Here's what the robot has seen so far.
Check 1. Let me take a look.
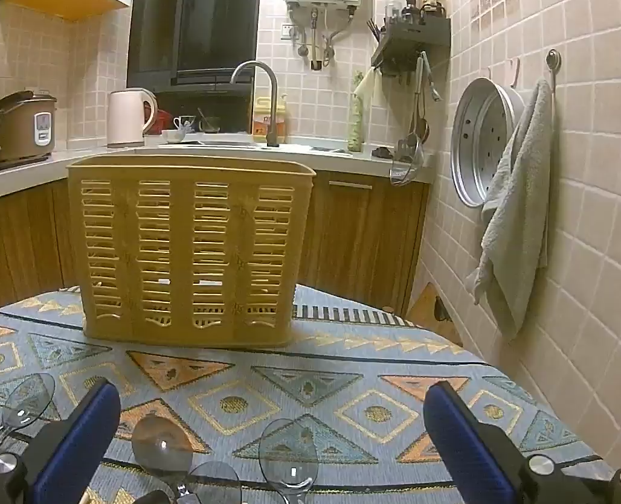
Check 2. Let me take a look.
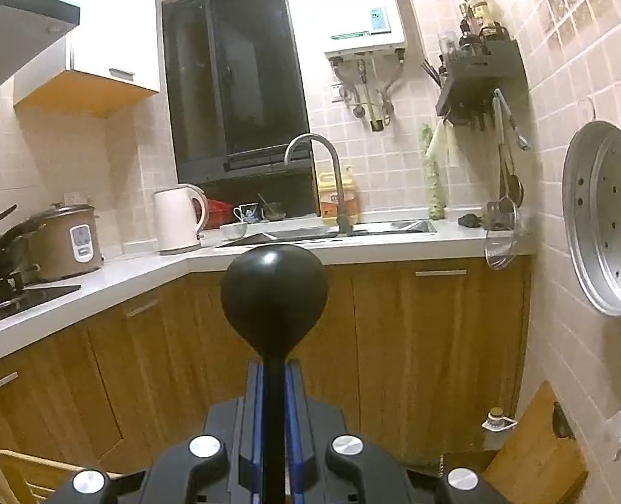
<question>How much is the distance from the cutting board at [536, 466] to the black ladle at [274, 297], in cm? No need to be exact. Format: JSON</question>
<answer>{"answer_cm": 84}</answer>
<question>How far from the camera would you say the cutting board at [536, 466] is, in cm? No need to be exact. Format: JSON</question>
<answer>{"answer_cm": 60}</answer>
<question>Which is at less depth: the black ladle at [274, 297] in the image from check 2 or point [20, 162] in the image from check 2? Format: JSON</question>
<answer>{"answer": "black ladle at [274, 297] in the image from check 2"}</answer>
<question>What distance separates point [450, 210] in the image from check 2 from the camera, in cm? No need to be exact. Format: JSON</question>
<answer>{"answer_cm": 135}</answer>
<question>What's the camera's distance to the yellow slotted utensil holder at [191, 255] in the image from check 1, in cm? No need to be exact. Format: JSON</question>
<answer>{"answer_cm": 27}</answer>
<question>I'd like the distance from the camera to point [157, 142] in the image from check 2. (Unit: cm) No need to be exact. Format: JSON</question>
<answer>{"answer_cm": 162}</answer>
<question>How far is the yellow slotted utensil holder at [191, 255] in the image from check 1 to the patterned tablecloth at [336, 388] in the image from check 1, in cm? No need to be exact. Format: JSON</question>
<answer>{"answer_cm": 15}</answer>
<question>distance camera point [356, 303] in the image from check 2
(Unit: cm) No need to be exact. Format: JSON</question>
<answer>{"answer_cm": 105}</answer>
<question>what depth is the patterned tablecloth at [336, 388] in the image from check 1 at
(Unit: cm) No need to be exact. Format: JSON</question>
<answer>{"answer_cm": 27}</answer>
